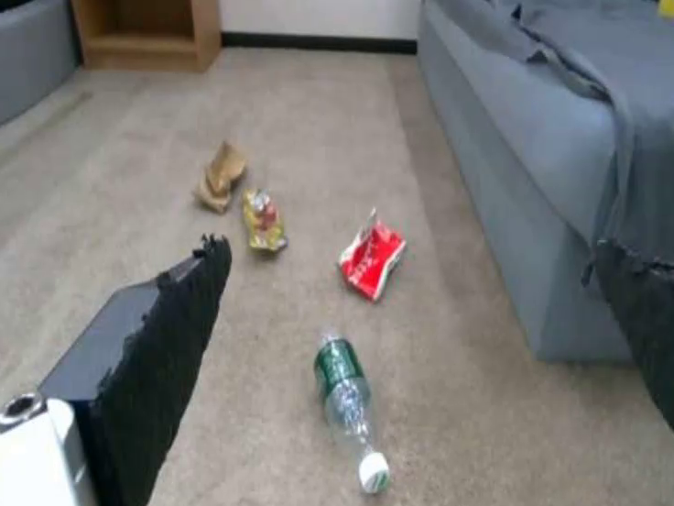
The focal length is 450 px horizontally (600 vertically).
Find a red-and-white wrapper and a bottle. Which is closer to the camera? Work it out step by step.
Red-and-white wrapper: at (373, 256), depth ≈ 81.1 cm
Bottle: at (345, 393), depth ≈ 54.1 cm
Depths: 54.1 < 81.1
Closer: bottle
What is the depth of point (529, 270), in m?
0.680
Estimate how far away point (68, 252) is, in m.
0.804
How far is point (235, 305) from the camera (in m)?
0.731
